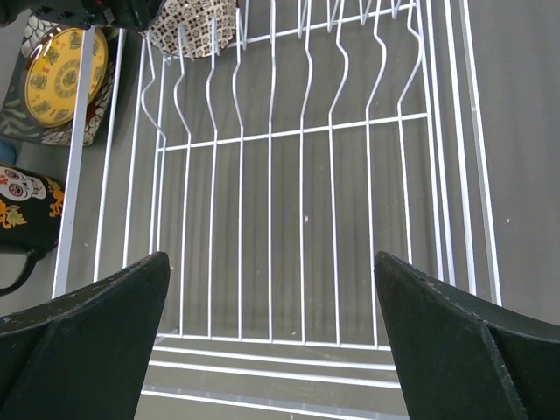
From the hand's current position, the dark mug is to the left.
The forward offset of the dark mug from the gripper's fingertips along the gripper's pointing direction is 0.181 m.
